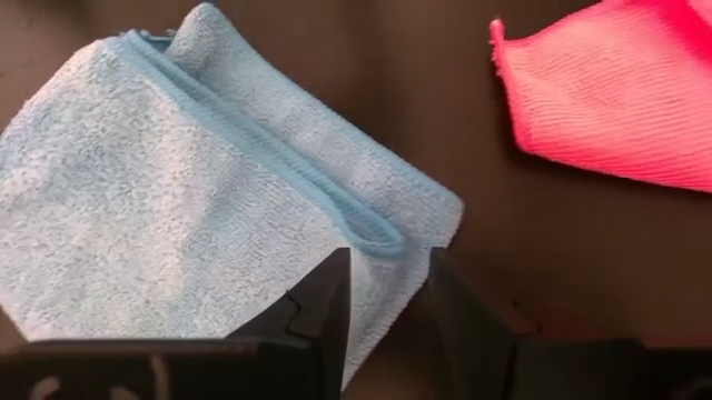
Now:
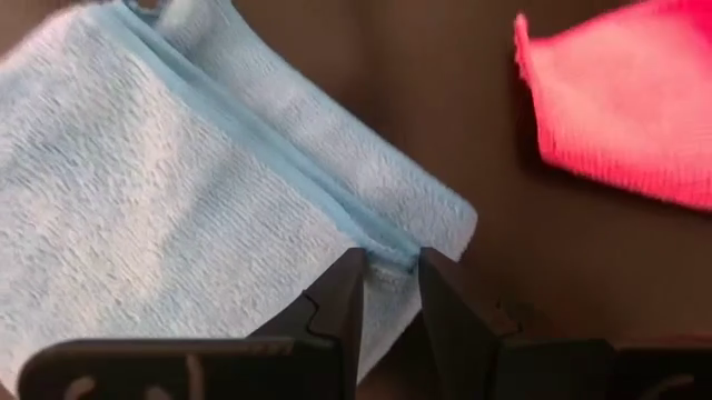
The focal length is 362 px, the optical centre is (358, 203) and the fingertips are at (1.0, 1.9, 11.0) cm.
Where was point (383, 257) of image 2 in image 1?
[375, 247]
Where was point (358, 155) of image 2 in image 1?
[353, 156]
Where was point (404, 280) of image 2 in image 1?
[397, 265]
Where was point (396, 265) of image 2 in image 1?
[388, 252]
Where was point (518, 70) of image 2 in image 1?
[495, 69]
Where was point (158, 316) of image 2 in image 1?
[182, 312]
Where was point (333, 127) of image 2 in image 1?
[329, 132]
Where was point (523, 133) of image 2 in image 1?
[504, 128]
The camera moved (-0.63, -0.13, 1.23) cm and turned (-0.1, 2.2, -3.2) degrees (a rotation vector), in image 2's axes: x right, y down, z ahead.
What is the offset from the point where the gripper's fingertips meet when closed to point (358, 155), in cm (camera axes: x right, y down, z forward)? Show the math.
Match in image 1: (353, 156)
Lens distortion: small
With the camera's turn undone = (353, 156) rotated by (0.1, -2.2, 3.2) degrees = (342, 155)
Disparity in x = 342 - 358 = -16 px
Pixels from centre = 342 - 358 = -16 px
Depth = (focal length · move right - pixels from centre · move ahead) / disparity = (362 · (-0.63) - (-16) · 1.23) / (-16) = (-228.06 - (-19.68)) / (-16) = -208.38 / (-16) = 13.0 cm
Right of the camera = (x - centre x) · depth / focal length = (358 - 358) · 13.0 / 362 = 0.0 cm
Down from the camera = (y - centre y) · depth / focal length = (155 - 203) · 13.0 / 362 = -1.7 cm
From the fingertips = (right, down, depth) - fingertips = (0.0, -1.7, 13.0) - (1.0, 1.9, 11.0) = (-1.0, -3.6, 2.0) cm
Would the fingertips close on that exact spot? no
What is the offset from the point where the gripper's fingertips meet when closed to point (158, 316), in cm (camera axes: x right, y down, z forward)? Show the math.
Match in image 1: (182, 312)
Lens distortion: small
With the camera's turn undone = (182, 312) rotated by (0.1, -2.2, 3.2) degrees = (159, 303)
Disparity in y = 303 - 316 = -13 px
Pixels from centre = 303 - 203 = 100 px
Depth = (focal length · move down - pixels from centre · move ahead) / disparity = (362 · (-0.13) - 100 · 1.23) / (-13) = (-47.06 - 123) / (-13) = -170.06 / (-13) = 13.1 cm
Right of the camera = (x - centre x) · depth / focal length = (158 - 358) · 13.1 / 362 = -7.2 cm
Down from the camera = (y - centre y) · depth / focal length = (316 - 203) · 13.1 / 362 = 4.1 cm
From the fingertips = (right, down, depth) - fingertips = (-7.2, 4.1, 13.1) - (1.0, 1.9, 11.0) = (-8.2, 2.2, 2.1) cm
Would the fingertips close on that exact spot? no
